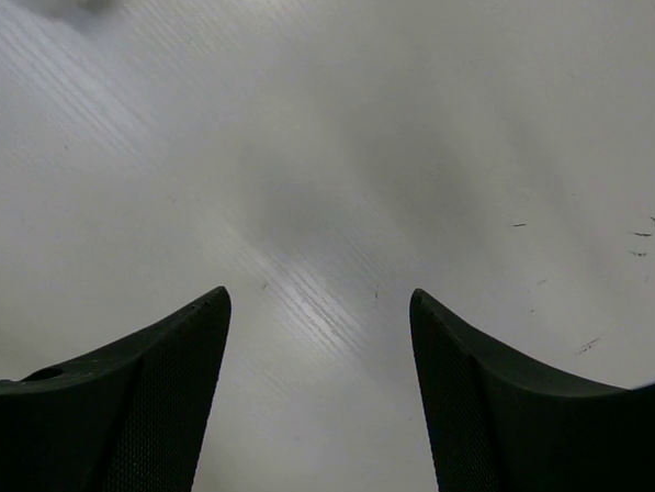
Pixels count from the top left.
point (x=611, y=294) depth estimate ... 28.3 cm
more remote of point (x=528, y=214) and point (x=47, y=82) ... Point (x=528, y=214)
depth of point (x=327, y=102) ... 22.2 cm
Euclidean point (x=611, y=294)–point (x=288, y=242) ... 21.9 cm
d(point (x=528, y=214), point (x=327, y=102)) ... 13.7 cm
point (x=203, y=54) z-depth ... 20.9 cm
